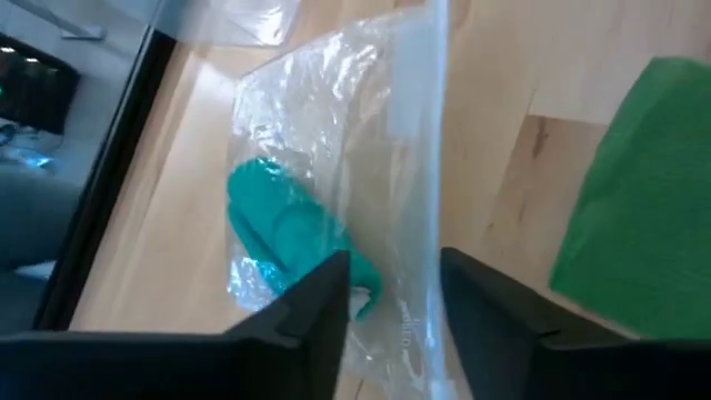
how far do my fingers have to go to hit the plastic bag seen at (334, 143), each way Answer: Using the gripper's own axes, the move from the fingertips to the plastic bag seen at (334, 143) is 2.3 cm left, 1.7 cm up and 10.6 cm forward.
